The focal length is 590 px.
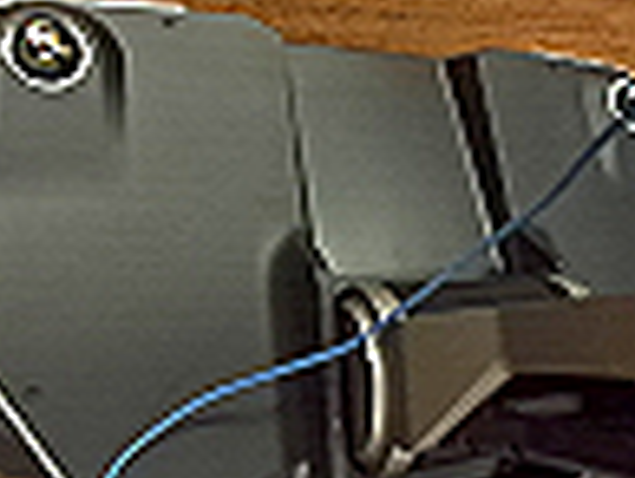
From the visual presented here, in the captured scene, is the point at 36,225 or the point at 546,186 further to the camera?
the point at 546,186

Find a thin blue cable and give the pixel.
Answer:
(252, 383)

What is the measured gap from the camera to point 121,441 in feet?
1.230

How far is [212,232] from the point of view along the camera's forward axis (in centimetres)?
43.0

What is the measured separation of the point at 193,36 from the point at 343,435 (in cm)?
31.7

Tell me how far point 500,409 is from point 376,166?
277 mm

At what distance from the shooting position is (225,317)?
0.411 metres

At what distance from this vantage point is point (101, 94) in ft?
1.441

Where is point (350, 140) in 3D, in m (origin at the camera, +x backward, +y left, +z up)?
(-0.528, -0.030, 0.087)

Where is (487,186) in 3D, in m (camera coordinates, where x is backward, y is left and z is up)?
(-0.540, -0.159, 0.049)

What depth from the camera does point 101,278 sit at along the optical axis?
1.334 ft

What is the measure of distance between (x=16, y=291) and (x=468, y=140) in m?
0.393

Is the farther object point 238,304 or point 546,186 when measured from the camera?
point 546,186

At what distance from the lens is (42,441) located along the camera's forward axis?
14.44 inches

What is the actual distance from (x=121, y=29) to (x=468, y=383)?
0.356 m

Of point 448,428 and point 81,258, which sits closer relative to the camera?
point 448,428

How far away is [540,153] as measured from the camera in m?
0.549

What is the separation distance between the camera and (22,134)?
0.419 meters
